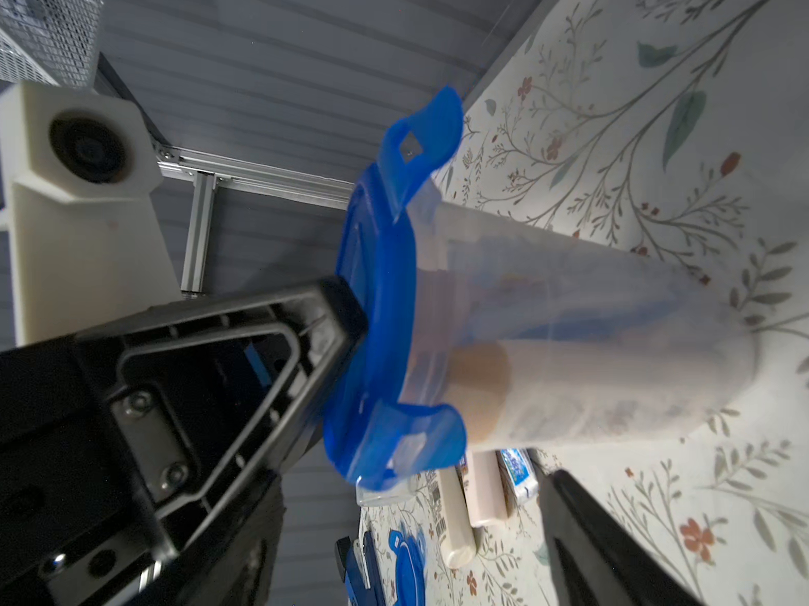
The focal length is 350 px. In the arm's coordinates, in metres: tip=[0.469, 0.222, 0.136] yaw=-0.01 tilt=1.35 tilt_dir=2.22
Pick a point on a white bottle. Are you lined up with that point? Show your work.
White bottle: at (478, 465)
Where the gripper would land if it went straight down: (724, 482)
Offset right in the picture ≈ -0.152 m
Offset up in the picture ≈ 0.002 m
Picture right, in the arm's axes = (cos(yaw), sin(yaw)) = (cos(-0.01), sin(-0.01)) = (1.000, -0.010)
Picture up, in the arm's axes = (-sin(yaw), cos(yaw)) = (0.010, 1.000)
Move = offset right × picture right + offset up × picture up = -0.152 × (1.000, -0.010) + 0.002 × (0.010, 1.000) = (-0.152, 0.004) m
New position = tip + move = (0.469, 0.222) + (-0.152, 0.004) = (0.317, 0.226) m
Length of the move = √((-0.152)² + 0.004²) = 0.152 m
Lined up (within 0.02 m)? 0.152 ≥ 0.02, so no
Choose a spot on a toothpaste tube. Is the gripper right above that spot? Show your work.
Toothpaste tube: at (519, 471)
Where the gripper would land if it went straight down: (724, 482)
Offset right in the picture ≈ -0.125 m
Offset up in the picture ≈ 0.000 m
Picture right, in the arm's axes = (cos(yaw), sin(yaw)) = (cos(-0.01), sin(-0.01)) = (1.000, -0.010)
Picture up, in the arm's axes = (-sin(yaw), cos(yaw)) = (0.010, 1.000)
Move = offset right × picture right + offset up × picture up = -0.125 × (1.000, -0.010) + 0.000 × (0.010, 1.000) = (-0.125, 0.001) m
New position = tip + move = (0.469, 0.222) + (-0.125, 0.001) = (0.344, 0.223) m
Length of the move = √((-0.125)² + 0.001²) = 0.125 m
Lined up (within 0.02 m)? 0.125 ≥ 0.02, so no
